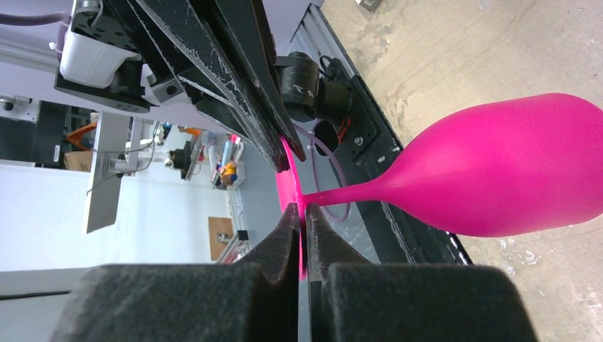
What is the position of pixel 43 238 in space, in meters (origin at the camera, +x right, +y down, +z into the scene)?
(-1.866, 0.440, 2.158)

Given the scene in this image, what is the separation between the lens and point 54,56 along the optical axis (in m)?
0.60

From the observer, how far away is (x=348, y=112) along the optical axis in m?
0.51

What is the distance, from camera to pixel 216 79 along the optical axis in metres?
0.13

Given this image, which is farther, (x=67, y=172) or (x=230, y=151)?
(x=67, y=172)

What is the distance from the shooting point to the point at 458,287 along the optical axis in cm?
3.2

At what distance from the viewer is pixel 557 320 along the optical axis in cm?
26.2

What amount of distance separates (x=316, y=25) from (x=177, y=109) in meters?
0.45

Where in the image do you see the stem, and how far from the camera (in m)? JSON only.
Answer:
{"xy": [348, 194], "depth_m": 0.161}

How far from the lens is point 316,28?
0.64 meters

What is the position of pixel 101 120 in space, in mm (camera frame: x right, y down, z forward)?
(-648, -176, 962)

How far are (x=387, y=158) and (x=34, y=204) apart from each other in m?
2.82

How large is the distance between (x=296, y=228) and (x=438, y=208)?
8.3 centimetres

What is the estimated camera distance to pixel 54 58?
59.6 centimetres

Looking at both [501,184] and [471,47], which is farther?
[471,47]

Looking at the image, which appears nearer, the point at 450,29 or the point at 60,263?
the point at 450,29

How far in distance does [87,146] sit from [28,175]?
29.77 inches

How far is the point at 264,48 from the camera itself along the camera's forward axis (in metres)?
0.14
